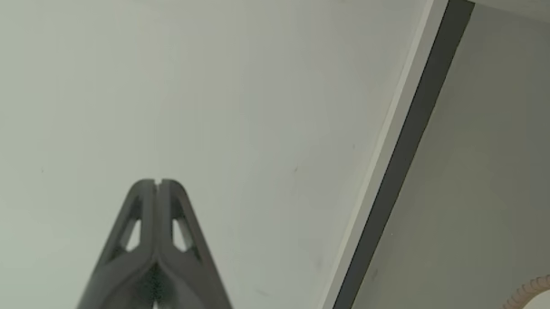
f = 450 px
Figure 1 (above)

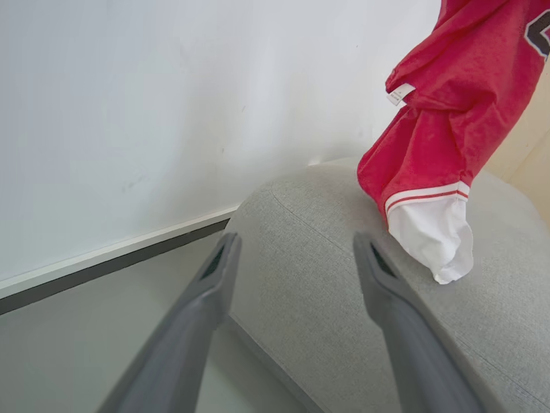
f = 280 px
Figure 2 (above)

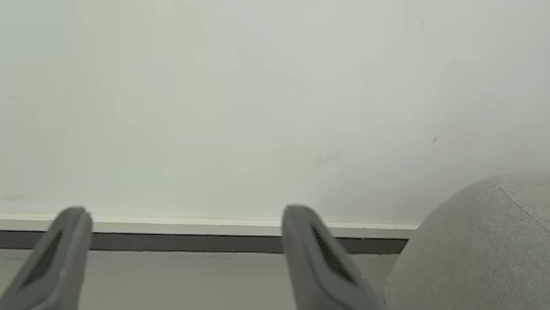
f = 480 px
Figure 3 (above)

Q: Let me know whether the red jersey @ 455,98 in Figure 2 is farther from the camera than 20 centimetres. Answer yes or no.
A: yes
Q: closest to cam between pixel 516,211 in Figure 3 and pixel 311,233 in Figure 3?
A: pixel 311,233 in Figure 3
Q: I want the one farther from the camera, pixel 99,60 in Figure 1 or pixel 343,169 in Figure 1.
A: pixel 343,169 in Figure 1
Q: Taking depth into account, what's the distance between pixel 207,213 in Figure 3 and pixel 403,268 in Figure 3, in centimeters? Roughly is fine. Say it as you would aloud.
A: thirty-one centimetres
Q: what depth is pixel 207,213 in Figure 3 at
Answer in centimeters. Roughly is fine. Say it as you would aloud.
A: eighty centimetres
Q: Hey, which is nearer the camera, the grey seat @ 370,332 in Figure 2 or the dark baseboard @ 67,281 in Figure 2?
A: the grey seat
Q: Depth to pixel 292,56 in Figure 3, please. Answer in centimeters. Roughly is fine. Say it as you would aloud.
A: seventy-one centimetres
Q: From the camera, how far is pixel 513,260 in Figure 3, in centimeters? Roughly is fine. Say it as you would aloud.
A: fifty-five centimetres
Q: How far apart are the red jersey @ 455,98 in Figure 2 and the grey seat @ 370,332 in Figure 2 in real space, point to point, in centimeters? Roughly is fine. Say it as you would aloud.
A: twenty-eight centimetres
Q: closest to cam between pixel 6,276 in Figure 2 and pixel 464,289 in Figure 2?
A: pixel 464,289 in Figure 2
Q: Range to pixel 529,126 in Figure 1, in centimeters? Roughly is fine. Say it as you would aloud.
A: sixty-three centimetres
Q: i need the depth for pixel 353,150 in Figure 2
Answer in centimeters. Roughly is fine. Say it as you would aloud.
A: one hundred twenty-three centimetres
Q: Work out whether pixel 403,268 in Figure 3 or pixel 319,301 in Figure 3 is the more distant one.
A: pixel 403,268 in Figure 3
